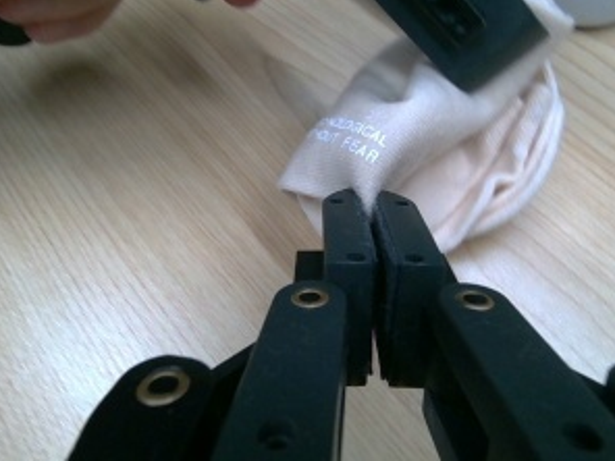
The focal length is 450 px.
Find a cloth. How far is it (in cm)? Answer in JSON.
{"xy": [449, 146], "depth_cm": 10.8}
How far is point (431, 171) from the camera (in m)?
0.11
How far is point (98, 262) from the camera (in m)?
0.13
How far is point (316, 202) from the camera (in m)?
0.12
